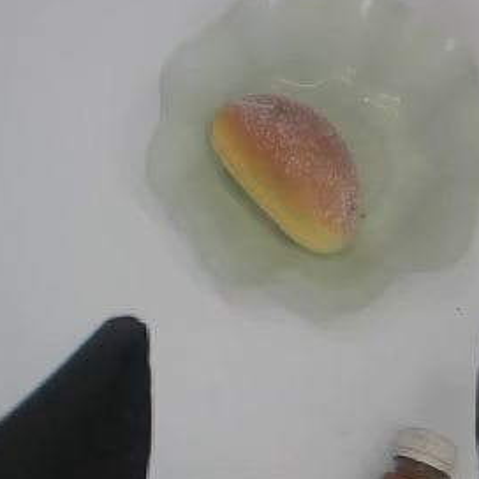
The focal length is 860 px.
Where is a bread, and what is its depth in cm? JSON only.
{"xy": [282, 150], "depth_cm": 51.2}
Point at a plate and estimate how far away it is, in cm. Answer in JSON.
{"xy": [353, 53], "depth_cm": 59.0}
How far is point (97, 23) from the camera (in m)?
0.621
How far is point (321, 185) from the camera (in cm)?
51.0
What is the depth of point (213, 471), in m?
0.504
